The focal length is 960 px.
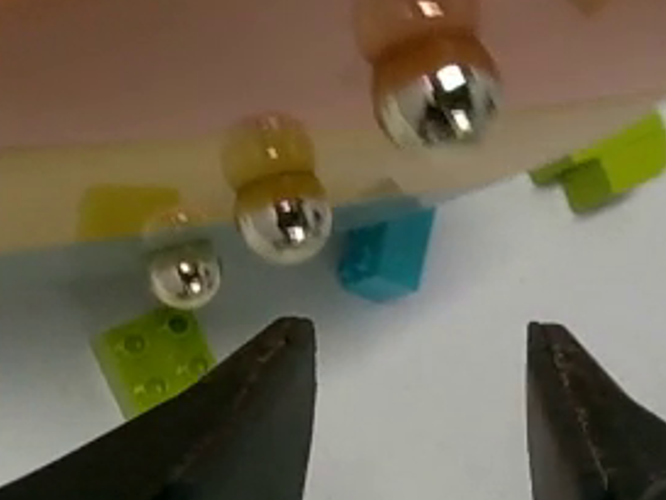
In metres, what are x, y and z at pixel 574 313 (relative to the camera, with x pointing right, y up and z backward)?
(0.111, -0.029, -0.433)

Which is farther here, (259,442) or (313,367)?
(313,367)

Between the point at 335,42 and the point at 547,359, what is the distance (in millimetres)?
61

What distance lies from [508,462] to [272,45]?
29.4cm

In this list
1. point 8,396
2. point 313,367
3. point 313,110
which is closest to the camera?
point 313,367

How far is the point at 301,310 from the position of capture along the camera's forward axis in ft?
1.234

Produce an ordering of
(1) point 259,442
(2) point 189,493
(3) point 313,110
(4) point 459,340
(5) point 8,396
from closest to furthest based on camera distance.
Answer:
(2) point 189,493
(1) point 259,442
(3) point 313,110
(5) point 8,396
(4) point 459,340

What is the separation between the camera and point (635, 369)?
44.1cm

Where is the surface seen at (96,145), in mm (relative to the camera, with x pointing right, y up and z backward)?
(-41, 18, -173)

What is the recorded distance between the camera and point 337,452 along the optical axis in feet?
1.217

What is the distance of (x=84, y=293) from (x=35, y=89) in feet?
0.684

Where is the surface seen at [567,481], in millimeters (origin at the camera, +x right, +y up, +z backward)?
(22, -22, -90)

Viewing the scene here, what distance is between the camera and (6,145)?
0.163m

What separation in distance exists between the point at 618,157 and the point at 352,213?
171 millimetres

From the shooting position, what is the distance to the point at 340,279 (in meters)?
0.381

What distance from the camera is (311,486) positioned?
36.4cm

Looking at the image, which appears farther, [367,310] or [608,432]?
[367,310]

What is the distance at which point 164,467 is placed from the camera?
0.091 metres

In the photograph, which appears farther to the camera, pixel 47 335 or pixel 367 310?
pixel 367 310

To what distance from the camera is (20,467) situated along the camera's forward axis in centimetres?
32.5

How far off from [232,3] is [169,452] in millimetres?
64

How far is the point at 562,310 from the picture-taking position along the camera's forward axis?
0.429 meters

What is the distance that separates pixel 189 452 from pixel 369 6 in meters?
0.076
